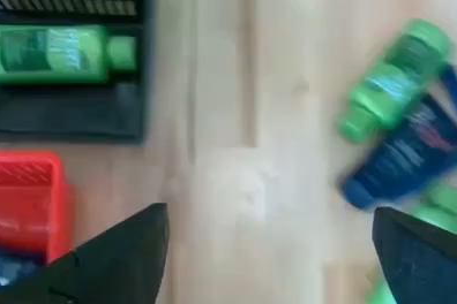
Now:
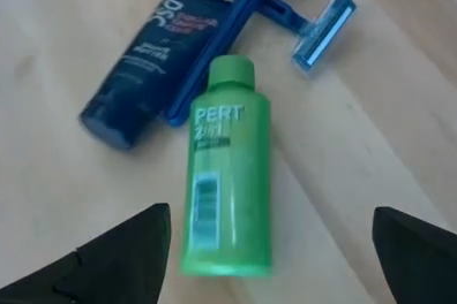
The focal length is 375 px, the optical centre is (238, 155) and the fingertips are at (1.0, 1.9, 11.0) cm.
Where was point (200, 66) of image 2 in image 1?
[431, 181]
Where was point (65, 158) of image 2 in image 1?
[309, 184]
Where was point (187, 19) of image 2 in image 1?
[430, 129]
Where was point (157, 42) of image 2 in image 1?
[413, 145]
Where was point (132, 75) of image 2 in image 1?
[392, 164]
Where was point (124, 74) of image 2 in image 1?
[387, 160]
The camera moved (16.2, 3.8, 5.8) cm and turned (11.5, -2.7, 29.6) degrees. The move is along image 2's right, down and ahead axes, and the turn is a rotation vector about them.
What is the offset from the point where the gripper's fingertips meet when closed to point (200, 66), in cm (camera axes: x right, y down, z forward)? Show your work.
In image 1: (431, 181)
Lens distortion: small
With the camera's turn undone = (431, 181) rotated by (-11.5, 2.7, -29.6) degrees = (461, 148)
Shift in x = 461 − 200 = 261 px
Pixels from centre = 461 − 238 = 223 px
Depth = (focal length × move right − pixels from centre × move ahead) / shift = (375 × 16.2 − 223 × 5.8) / 261 = (6075 − 1293.4) / 261 = 4781.6 / 261 = 18.3 cm
Right of the camera = (x − centre x) × depth / focal length = (200 − 238) × 18.3 / 375 = -1.9 cm
Down from the camera = (y − centre y) × depth / focal length = (66 − 155) × 18.3 / 375 = -4.3 cm
Offset = (right, down, depth) − fingertips = (-1.9, -4.3, 18.3) − (1.0, 1.9, 11.0) = (-2.9, -6.2, 7.3) cm
If I closed now, would that point be between the fingertips? no
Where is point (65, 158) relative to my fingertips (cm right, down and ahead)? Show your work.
In image 1: (309, 184)
Lens distortion: small
With the camera's turn undone = (309, 184) rotated by (-11.5, 2.7, -29.6) degrees = (354, 214)
Shift in x = 354 − 65 = 289 px
Pixels from centre = 354 − 238 = 116 px
Depth = (focal length × move right − pixels from centre × move ahead) / shift = (375 × 16.2 − 116 × 5.8) / 289 = (6075 − 672.8) / 289 = 5402.2 / 289 = 18.7 cm
Right of the camera = (x − centre x) × depth / focal length = (65 − 238) × 18.7 / 375 = -8.6 cm
Down from the camera = (y − centre y) × depth / focal length = (158 − 155) × 18.7 / 375 = 0.1 cm
Offset = (right, down, depth) − fingertips = (-8.6, 0.1, 18.7) − (1.0, 1.9, 11.0) = (-9.6, -1.8, 7.7) cm
If I closed now, would that point be between the fingertips? no
